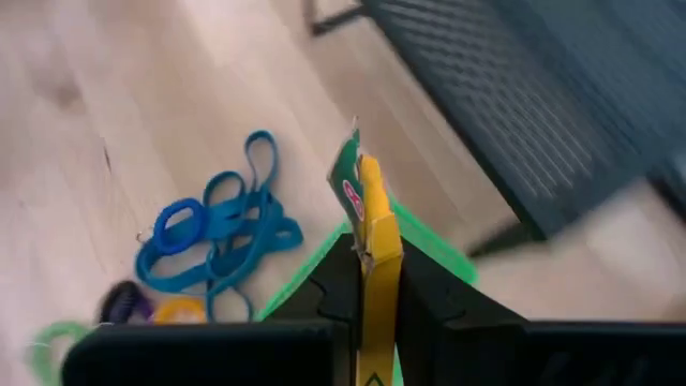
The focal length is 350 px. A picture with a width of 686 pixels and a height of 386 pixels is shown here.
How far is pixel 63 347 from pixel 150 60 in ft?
0.988

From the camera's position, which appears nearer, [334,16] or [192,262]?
[192,262]

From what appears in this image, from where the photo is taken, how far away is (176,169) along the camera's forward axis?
356 mm

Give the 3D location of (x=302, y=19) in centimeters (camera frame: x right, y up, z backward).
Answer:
(-4.6, 20.5, -41.2)

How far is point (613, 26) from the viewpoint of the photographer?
255 mm

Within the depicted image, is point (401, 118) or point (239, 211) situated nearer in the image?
point (239, 211)

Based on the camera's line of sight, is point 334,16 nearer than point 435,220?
No

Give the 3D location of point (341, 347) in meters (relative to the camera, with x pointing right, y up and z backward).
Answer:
(0.000, -0.021, -0.046)

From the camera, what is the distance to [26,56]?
0.388 metres

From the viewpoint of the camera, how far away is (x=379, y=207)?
8.6cm

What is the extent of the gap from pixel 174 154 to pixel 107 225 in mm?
93

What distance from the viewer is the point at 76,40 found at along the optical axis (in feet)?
1.298

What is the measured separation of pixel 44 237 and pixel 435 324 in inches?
16.06

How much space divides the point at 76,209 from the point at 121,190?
0.046m

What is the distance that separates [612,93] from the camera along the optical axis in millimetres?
239

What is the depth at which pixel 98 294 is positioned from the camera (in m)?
0.320

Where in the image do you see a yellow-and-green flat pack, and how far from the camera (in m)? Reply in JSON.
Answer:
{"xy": [370, 229], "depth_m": 0.083}

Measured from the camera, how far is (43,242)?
0.332 m
